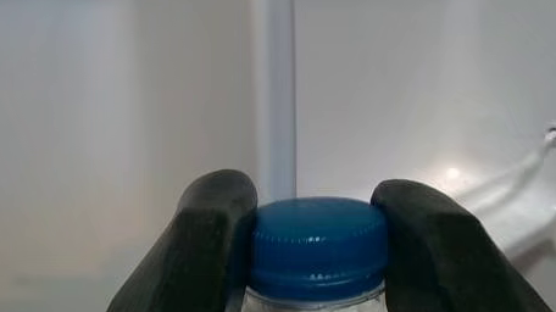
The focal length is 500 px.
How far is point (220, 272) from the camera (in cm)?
6.7
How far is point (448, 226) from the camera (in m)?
0.077
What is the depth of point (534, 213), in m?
0.241
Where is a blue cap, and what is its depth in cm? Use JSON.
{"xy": [316, 244], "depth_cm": 8.5}
